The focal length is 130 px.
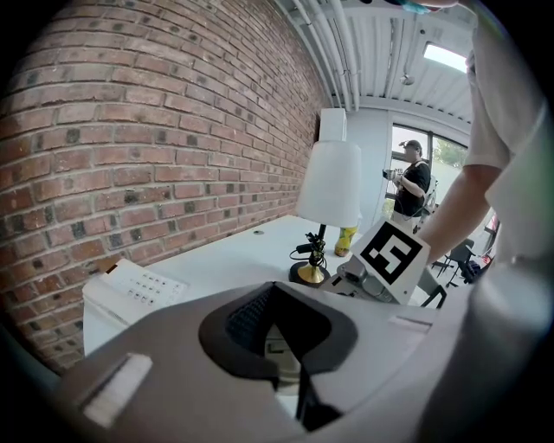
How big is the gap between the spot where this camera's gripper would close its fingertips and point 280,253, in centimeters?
42.2

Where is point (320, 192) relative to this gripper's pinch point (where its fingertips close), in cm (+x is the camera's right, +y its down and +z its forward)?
(8.8, -10.7, 14.7)

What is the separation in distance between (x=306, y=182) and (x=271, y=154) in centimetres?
59.9

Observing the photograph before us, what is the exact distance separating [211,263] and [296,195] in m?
1.04

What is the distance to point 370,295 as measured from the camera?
0.12 meters

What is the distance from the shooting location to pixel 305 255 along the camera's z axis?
513mm

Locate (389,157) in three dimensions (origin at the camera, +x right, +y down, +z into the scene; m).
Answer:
(2.206, -1.162, 1.873)

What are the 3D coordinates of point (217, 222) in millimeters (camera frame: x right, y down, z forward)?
(-252, 18, 557)

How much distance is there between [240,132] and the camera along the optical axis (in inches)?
20.88

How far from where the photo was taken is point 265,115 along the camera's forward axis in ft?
2.06

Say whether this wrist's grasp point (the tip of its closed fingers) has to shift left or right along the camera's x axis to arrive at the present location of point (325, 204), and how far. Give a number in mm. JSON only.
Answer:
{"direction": "right", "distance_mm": 97}

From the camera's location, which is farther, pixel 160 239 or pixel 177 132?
pixel 160 239

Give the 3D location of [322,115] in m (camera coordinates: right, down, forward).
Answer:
(0.559, -1.197, 1.231)

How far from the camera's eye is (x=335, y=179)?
243 millimetres

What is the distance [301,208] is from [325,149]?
5.43 inches

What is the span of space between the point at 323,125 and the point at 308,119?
24.7 cm

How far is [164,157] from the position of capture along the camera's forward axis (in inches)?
12.29

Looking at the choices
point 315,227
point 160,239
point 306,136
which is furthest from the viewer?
point 306,136

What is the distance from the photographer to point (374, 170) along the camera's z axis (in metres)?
2.08

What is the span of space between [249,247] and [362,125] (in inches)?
122.11

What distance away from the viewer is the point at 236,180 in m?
0.60

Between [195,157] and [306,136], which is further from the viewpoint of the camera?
[306,136]

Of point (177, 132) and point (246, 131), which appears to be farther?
point (246, 131)

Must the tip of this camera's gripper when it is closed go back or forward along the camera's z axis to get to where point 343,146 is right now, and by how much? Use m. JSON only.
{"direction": "forward", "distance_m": 0.118}

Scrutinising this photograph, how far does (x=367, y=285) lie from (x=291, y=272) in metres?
0.27

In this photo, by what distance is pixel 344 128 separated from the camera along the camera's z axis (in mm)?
1205

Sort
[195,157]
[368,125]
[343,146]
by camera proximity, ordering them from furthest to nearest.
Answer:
[368,125]
[195,157]
[343,146]
